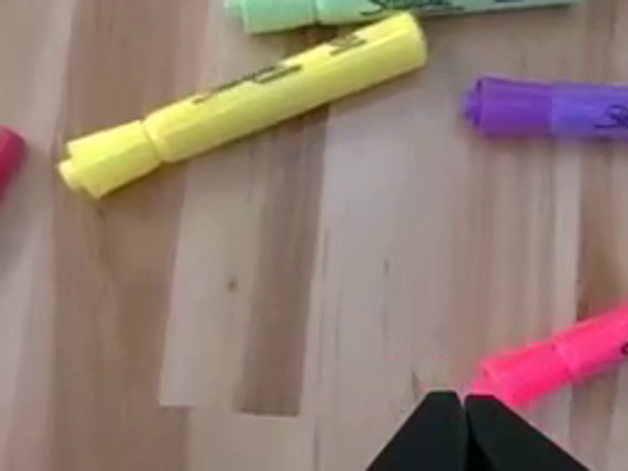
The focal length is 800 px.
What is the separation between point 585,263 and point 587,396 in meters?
0.044

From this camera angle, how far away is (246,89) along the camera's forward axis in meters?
0.256

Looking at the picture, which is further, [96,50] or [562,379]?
[96,50]

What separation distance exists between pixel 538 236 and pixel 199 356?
0.384ft

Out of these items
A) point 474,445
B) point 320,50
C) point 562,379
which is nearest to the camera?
point 474,445

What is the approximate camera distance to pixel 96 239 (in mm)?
262

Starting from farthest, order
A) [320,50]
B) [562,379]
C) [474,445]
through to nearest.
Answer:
[320,50]
[562,379]
[474,445]

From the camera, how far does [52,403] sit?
0.819ft

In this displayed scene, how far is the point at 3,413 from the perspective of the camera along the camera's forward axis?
24.9cm

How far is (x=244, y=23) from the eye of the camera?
0.881ft

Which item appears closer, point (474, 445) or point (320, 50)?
point (474, 445)

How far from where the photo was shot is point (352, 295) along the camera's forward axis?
0.256 meters

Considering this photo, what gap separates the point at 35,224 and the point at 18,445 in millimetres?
69

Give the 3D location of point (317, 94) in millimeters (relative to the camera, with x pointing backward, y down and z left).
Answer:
(-259, -44, -2)

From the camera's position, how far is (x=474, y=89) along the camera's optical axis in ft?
0.860

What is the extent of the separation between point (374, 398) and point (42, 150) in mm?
133

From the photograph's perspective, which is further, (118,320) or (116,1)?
(116,1)

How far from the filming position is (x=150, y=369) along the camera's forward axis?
0.252 m

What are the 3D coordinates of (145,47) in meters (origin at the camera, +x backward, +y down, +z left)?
(-0.277, -0.062, 0.054)

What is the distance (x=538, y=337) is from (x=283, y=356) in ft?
0.272

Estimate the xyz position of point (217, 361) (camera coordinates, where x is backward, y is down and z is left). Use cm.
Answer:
(-25.2, 4.0, 3.0)

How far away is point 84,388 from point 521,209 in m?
0.151

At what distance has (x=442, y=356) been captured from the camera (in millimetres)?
251
